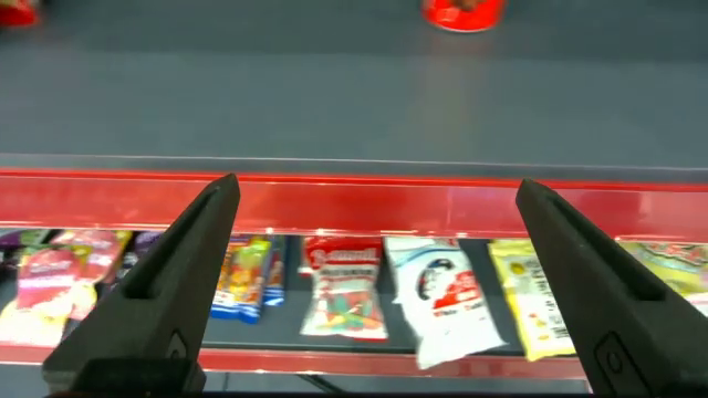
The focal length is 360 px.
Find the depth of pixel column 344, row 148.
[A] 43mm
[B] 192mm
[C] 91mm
B
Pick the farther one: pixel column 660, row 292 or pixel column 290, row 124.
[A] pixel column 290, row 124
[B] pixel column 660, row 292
A
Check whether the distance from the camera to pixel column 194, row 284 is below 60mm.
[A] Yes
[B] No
B
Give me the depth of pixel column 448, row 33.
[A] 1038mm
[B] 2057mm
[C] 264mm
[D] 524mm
C
